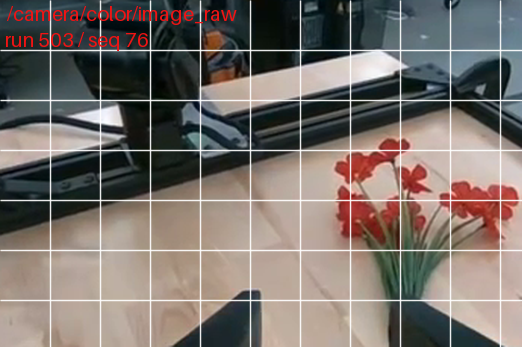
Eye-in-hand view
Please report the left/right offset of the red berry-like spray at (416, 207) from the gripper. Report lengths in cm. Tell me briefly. 10.7 cm to the right, roughly.
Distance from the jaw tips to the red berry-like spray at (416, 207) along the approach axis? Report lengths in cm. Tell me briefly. 31.1 cm from the fingertips.
